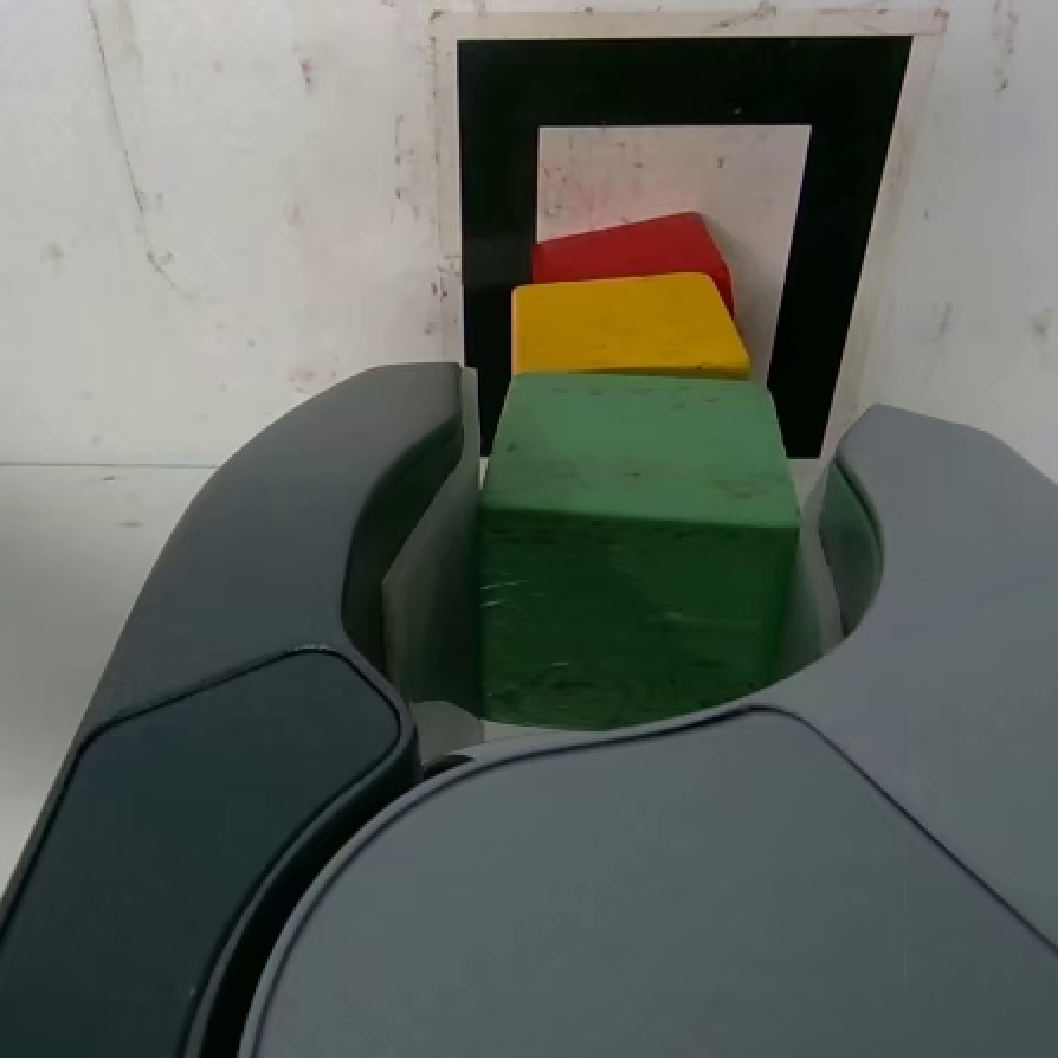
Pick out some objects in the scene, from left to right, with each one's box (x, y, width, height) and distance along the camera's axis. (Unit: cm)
1. yellow block: [511, 272, 239, 107]; 17.2 cm
2. red block: [533, 213, 201, 99]; 20.7 cm

